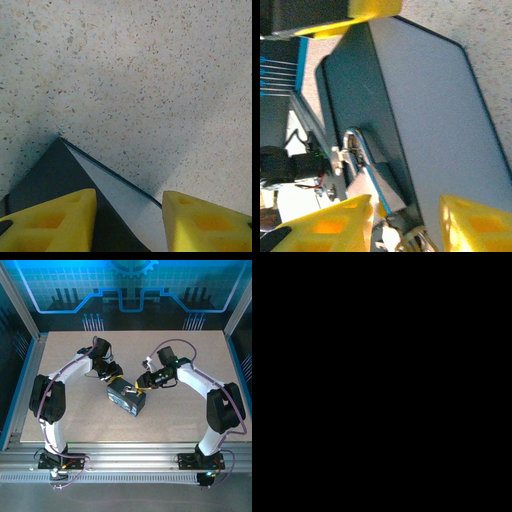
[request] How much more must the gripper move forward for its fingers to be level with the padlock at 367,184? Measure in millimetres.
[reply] Around 18 mm.
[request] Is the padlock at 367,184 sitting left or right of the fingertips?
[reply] Left.
